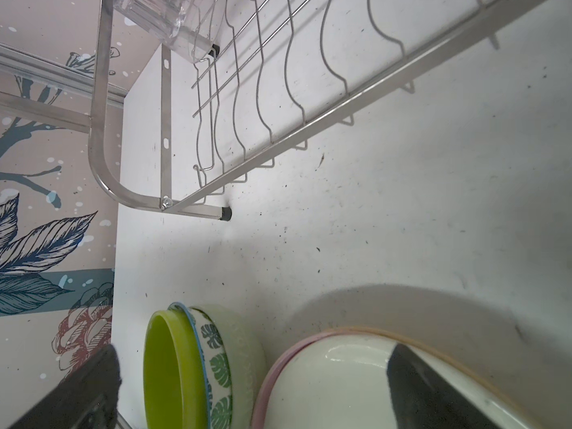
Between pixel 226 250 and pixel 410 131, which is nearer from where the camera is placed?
pixel 410 131

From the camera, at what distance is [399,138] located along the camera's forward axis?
0.199 meters

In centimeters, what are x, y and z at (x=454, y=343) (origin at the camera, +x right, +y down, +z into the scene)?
(9.5, 6.9, 17.2)

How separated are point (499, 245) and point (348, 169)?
0.103 m

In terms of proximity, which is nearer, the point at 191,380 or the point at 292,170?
the point at 191,380

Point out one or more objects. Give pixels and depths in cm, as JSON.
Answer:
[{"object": "leaf-patterned bowl", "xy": [217, 363], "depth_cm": 20.2}, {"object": "lime bowl", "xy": [170, 379], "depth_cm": 26.1}]

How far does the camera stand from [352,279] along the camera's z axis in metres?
0.216

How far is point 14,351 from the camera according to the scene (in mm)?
532

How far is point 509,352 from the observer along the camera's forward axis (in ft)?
0.513

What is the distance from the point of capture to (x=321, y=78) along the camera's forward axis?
24.5 centimetres

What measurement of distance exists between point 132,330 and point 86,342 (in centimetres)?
23.1

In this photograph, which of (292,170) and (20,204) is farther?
(20,204)

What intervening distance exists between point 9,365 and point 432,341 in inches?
31.11

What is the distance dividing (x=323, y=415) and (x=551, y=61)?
0.232m

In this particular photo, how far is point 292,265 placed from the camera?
0.256 metres

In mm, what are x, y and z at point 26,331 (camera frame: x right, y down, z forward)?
(-574, 242, 548)

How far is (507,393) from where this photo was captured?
0.510ft

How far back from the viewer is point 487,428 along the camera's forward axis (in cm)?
6.9
